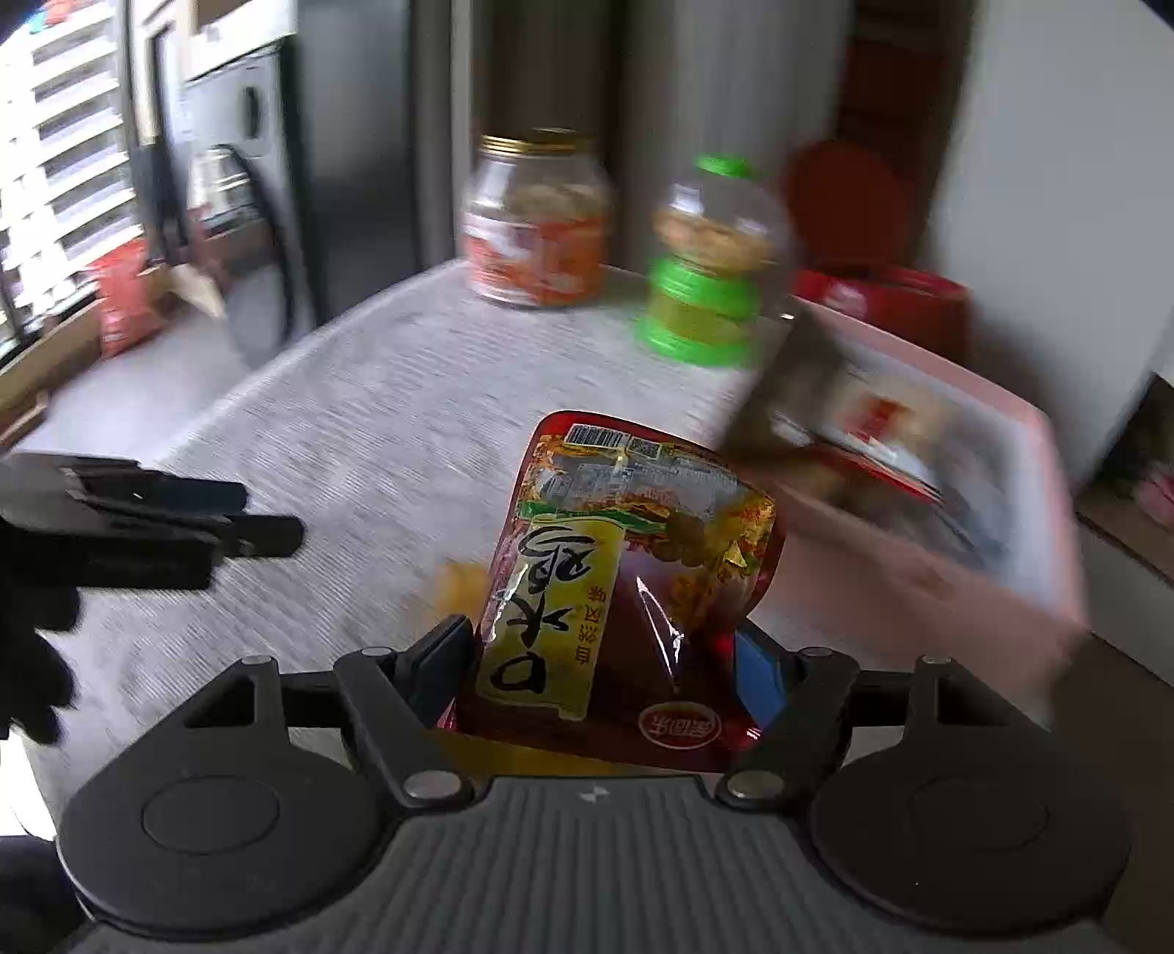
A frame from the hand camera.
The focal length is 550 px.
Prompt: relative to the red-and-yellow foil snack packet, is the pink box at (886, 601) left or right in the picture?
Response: right

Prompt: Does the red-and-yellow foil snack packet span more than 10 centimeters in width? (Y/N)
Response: N

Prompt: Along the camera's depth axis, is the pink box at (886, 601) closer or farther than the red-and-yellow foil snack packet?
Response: farther

